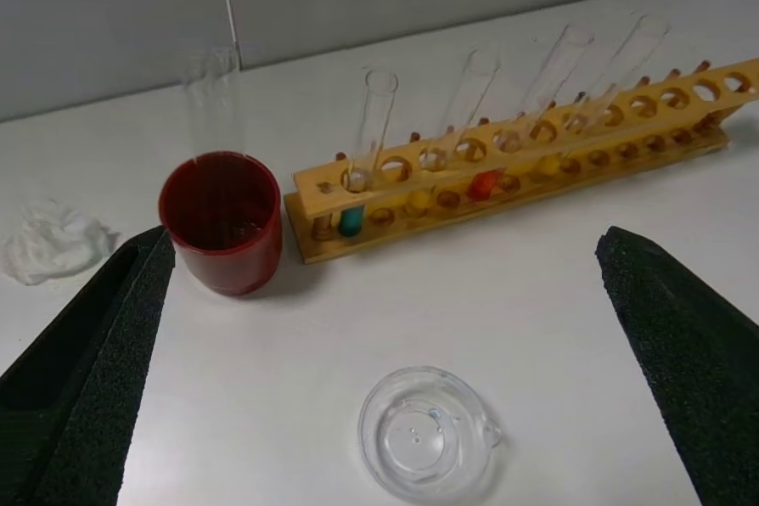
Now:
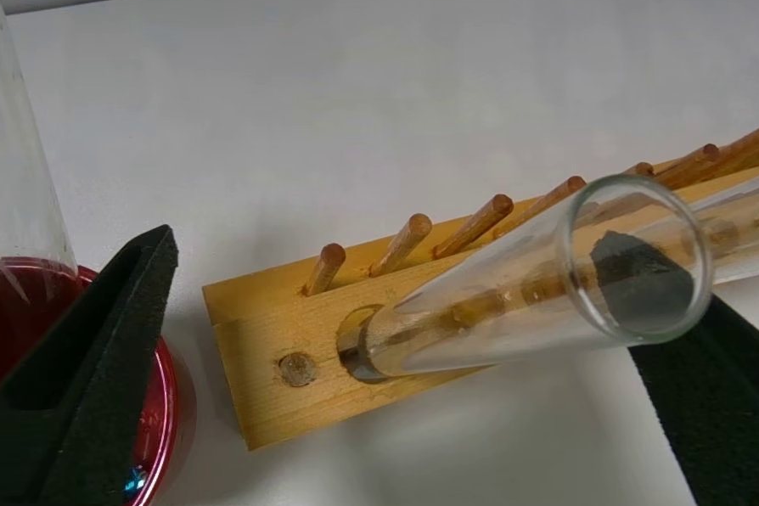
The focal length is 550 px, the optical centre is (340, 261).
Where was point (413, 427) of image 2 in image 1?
[390, 263]
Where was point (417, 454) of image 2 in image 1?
[392, 275]
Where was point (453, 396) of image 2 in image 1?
[412, 249]
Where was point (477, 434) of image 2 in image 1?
[425, 267]
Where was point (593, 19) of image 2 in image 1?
[495, 65]
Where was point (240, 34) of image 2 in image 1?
[299, 85]
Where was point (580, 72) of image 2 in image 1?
[486, 93]
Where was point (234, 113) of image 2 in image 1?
[297, 122]
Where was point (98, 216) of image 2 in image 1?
hidden
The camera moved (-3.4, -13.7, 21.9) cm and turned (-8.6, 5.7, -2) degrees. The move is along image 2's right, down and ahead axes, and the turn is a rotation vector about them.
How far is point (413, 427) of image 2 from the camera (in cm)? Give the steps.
In image 1: (390, 263)
Lens distortion: small
Without the rotation = (390, 263) rotated by (8.6, -5.7, 2) degrees = (337, 181)
Parallax in y = 181 − 427 = -246 px
Pixels from centre = 181 − 261 = -80 px
Depth = (focal length × move down − pixels from centre × move ahead) / parallax = (550 × (-13.7) − (-80) × 21.9) / (-246) = (-7535 − (-1752)) / (-246) = -5783 / (-246) = 23.5 cm
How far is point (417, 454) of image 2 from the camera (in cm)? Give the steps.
In image 1: (392, 275)
Lens distortion: small
Without the rotation = (392, 275) rotated by (8.6, -5.7, 2) degrees = (338, 193)
Parallax in y = 193 − 454 = -261 px
Pixels from centre = 193 − 261 = -68 px
Depth = (focal length × move down − pixels from centre × move ahead) / parallax = (550 × (-13.7) − (-68) × 21.9) / (-261) = (-7535 − (-1489.2)) / (-261) = -6045.8 / (-261) = 23.2 cm
